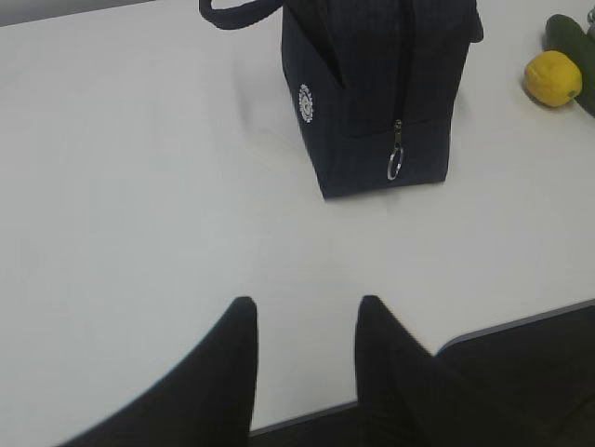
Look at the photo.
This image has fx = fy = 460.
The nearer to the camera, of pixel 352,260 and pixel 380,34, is pixel 380,34.
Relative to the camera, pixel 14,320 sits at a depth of 35.3 centimetres.
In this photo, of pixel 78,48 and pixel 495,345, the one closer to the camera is pixel 495,345.
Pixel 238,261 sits 38.2 centimetres from the camera.
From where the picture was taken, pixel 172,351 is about 33.7 centimetres away.
